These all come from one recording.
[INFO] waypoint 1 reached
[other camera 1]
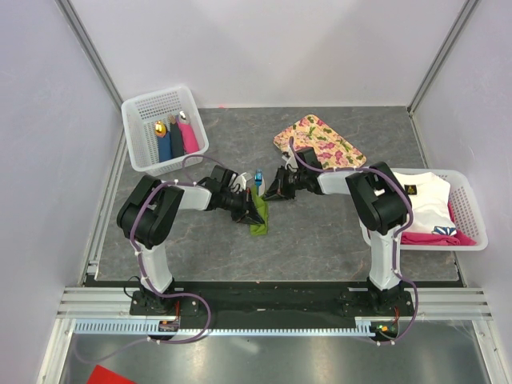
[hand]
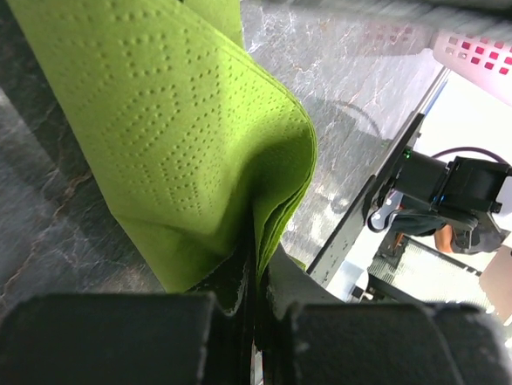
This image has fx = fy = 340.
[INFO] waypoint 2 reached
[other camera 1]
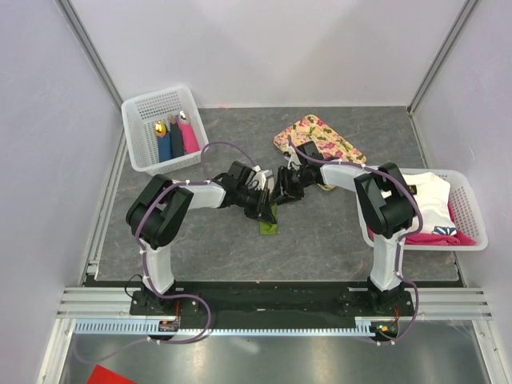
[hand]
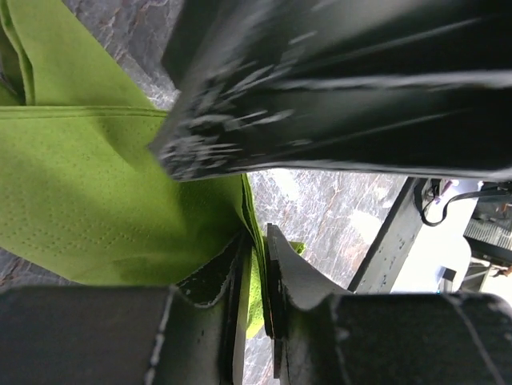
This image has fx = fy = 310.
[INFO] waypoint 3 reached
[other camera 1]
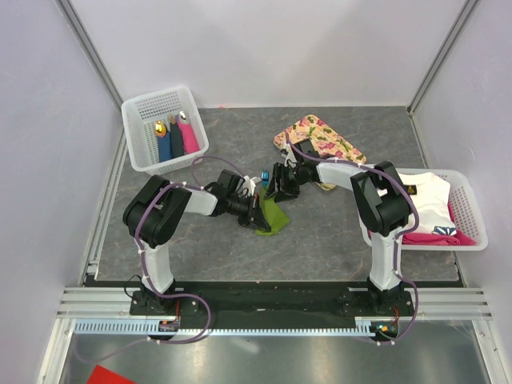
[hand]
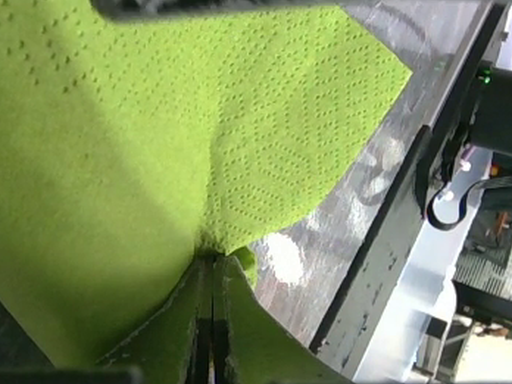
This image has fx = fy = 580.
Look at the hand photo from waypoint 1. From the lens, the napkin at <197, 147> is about 86 millimeters away.
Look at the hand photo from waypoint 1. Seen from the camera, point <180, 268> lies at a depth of 119 millimeters.
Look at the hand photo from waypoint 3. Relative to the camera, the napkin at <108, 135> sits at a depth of 100 millimeters.
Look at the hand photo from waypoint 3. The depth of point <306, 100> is 139 millimeters.
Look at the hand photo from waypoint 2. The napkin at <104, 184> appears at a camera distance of 86 millimeters.
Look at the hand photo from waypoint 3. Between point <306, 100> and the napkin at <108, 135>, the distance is 56 millimeters.
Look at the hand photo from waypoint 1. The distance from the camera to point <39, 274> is 82 millimeters.
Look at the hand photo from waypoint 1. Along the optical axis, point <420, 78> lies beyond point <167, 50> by 333 millimeters.
